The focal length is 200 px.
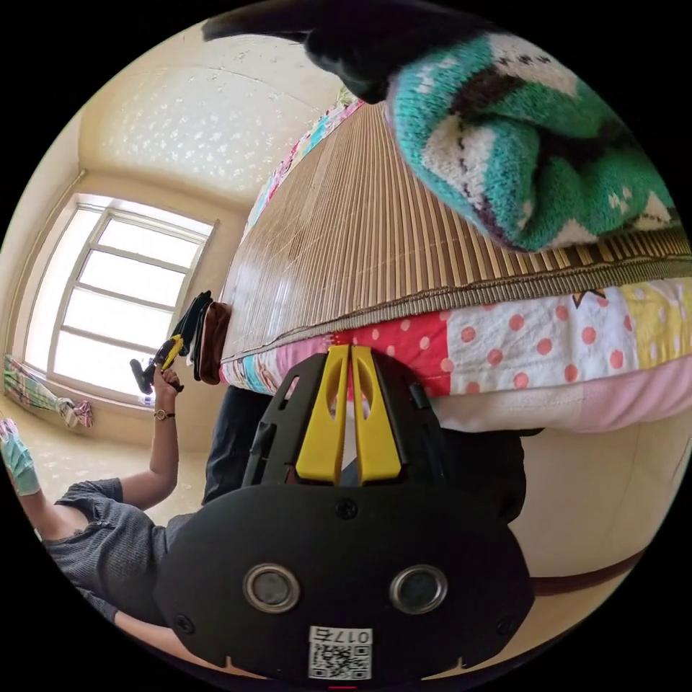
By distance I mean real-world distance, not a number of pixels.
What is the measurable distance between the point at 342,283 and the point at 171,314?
238.7 cm

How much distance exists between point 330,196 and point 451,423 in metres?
0.441

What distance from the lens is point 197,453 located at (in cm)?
163.3

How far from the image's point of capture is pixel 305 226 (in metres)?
0.396

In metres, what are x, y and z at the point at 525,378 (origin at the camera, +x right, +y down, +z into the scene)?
(0.117, 0.017, 0.102)

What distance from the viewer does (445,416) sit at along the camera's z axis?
14.7 cm

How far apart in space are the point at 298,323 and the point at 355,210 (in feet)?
0.618

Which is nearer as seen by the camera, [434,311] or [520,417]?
[520,417]

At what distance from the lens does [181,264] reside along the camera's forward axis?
1.760 meters

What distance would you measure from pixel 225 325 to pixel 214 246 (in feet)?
5.697

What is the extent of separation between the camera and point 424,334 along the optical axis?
0.522 feet

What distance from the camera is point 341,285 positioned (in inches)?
9.25

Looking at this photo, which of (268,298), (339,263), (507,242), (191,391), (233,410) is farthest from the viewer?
(191,391)

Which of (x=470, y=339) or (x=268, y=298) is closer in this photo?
(x=470, y=339)

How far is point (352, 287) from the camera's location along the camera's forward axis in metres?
0.219

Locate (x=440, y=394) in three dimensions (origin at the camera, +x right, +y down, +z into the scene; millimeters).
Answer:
(72, 33, 146)

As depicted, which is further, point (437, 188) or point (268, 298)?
point (268, 298)

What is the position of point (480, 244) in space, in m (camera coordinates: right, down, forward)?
(0.105, -0.085, 0.126)

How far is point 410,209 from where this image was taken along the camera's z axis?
7.16 inches

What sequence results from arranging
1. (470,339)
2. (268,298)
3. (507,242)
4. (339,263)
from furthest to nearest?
(268,298), (339,263), (470,339), (507,242)

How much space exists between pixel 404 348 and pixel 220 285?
7.623ft

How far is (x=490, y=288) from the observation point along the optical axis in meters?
0.120

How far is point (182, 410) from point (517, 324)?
235.6 cm
